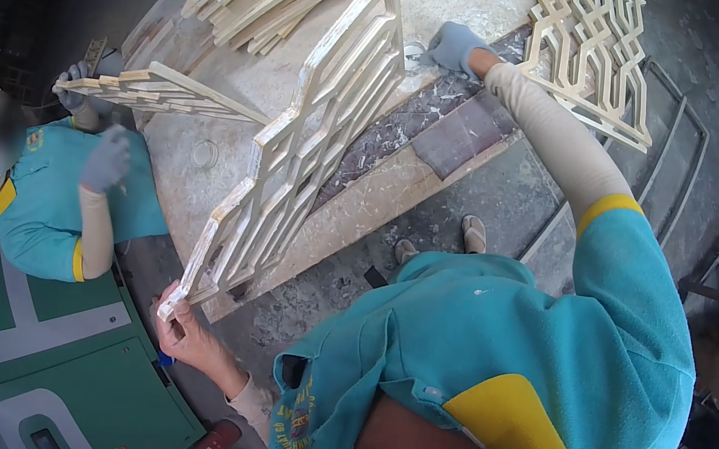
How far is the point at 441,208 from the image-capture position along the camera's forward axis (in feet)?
4.39

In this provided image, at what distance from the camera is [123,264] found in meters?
1.95

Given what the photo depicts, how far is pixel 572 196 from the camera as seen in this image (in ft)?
0.94

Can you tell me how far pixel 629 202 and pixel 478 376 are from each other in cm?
21.9

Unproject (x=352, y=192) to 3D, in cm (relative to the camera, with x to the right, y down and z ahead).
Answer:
(-1.3, -5.9, 55.7)

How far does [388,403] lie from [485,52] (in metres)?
0.41

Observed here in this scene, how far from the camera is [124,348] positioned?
138.7 cm

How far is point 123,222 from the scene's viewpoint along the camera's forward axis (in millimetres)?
610

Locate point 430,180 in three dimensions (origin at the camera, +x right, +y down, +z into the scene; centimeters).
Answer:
(12.2, -7.5, 51.1)

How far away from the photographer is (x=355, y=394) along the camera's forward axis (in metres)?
0.20

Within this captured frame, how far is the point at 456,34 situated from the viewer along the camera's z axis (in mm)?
348

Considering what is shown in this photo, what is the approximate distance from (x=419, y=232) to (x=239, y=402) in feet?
3.77

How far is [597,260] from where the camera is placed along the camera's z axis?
19.8 centimetres

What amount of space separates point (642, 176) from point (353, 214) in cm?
155.4

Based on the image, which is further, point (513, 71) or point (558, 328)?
point (513, 71)

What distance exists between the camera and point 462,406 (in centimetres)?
13.7

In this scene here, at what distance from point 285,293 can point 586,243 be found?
1.50m

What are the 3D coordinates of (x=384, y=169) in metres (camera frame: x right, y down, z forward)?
(0.045, -0.099, 0.543)

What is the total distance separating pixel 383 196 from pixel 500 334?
0.37 metres
